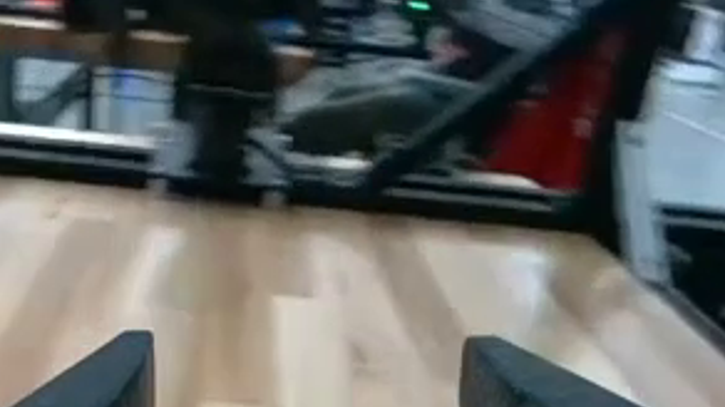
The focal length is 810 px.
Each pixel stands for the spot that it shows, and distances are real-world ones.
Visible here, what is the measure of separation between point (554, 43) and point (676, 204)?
0.177 m

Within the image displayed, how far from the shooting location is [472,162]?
31.53 inches

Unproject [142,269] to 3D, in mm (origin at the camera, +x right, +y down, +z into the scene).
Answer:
(-149, 44, 526)

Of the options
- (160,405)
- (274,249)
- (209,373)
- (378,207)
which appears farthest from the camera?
(378,207)

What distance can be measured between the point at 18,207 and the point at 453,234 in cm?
35.3

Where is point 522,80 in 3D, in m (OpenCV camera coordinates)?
(0.141, -0.110, 0.766)

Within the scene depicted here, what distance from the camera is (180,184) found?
679mm

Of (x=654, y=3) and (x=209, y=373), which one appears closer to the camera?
(x=209, y=373)

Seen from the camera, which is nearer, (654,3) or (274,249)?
(274,249)

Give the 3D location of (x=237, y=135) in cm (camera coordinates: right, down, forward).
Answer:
(-10.7, -5.7, 67.3)

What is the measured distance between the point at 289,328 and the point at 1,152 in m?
0.339

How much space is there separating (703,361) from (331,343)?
24.6 centimetres

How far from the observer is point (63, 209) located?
1.966 feet

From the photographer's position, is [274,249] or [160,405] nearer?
[160,405]

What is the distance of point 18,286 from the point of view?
1.547 ft

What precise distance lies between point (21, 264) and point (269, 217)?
21.6cm

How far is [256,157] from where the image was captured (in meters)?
0.727

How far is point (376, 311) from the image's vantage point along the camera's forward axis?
21.00 inches

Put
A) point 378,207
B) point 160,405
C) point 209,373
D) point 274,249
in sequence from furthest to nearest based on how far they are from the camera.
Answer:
point 378,207 → point 274,249 → point 209,373 → point 160,405

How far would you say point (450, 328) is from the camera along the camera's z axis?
52.9 cm

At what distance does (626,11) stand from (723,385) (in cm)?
35.0

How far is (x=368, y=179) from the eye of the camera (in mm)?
729

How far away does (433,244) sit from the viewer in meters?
0.665
